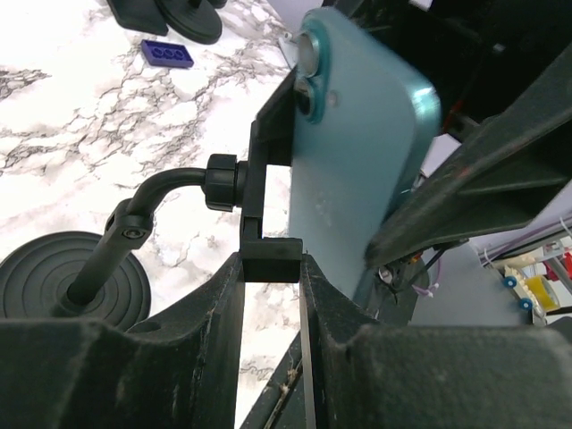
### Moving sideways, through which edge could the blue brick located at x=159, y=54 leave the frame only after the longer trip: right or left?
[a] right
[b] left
[a]

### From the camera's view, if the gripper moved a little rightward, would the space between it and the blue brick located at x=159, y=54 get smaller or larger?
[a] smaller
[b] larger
[b]

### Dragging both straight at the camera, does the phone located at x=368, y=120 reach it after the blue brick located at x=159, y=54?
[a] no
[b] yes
[a]

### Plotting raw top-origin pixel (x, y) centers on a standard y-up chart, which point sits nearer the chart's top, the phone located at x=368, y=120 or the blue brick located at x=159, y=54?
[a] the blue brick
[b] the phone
[b]

